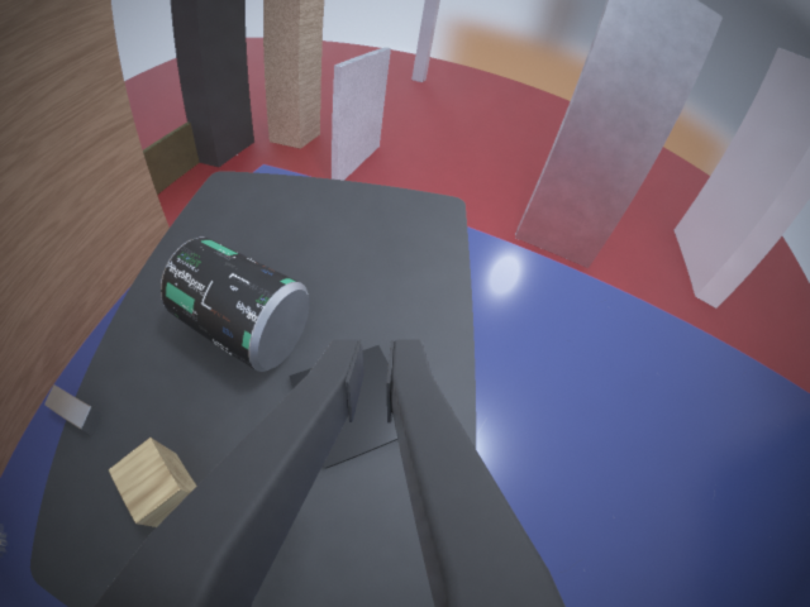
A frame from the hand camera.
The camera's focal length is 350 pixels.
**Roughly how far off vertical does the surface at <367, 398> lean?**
90 degrees

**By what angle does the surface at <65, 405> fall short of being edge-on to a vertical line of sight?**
90 degrees

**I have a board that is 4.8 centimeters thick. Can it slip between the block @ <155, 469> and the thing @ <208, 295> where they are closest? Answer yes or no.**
yes

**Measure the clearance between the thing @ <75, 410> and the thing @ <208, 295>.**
11.0 centimeters

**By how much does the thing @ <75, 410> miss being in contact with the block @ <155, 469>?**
6.4 centimeters

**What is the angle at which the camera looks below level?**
52 degrees

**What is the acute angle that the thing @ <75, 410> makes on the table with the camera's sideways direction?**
9 degrees

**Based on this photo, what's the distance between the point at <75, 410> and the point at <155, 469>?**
11.8 centimeters

